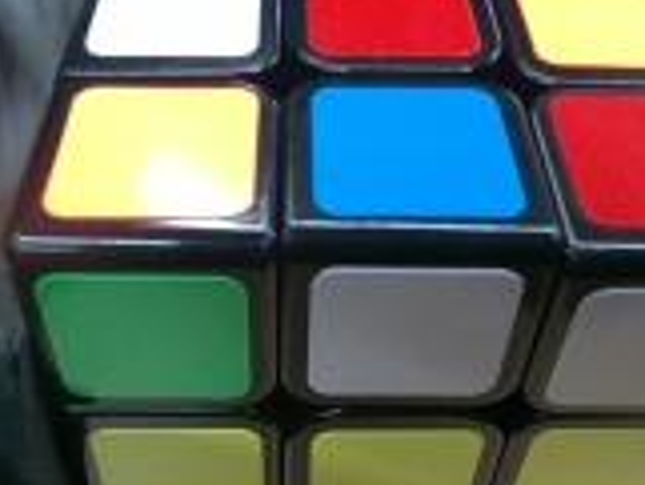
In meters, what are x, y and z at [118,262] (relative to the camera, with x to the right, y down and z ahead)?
(-0.015, 0.001, 0.064)

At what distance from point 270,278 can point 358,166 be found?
11mm

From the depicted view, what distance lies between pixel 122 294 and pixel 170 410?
1.5 centimetres

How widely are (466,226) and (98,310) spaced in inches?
1.15

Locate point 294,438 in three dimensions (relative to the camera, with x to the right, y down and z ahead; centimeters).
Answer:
(-0.3, 1.8, 8.0)

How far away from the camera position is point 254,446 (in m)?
0.081

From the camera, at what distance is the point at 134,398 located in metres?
0.076

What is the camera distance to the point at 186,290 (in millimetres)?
67

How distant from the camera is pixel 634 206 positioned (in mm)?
68

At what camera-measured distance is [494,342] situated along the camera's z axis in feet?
0.235

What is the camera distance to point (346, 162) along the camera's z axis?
69mm

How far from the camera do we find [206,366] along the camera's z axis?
7.3 centimetres

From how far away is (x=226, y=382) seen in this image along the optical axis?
0.244 ft

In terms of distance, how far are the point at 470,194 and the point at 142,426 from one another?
0.036m

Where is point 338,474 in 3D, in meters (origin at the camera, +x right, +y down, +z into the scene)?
(0.001, 0.022, 0.084)

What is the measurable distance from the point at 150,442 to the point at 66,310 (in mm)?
18

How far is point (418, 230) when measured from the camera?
2.56 inches

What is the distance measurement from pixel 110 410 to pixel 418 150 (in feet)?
0.115
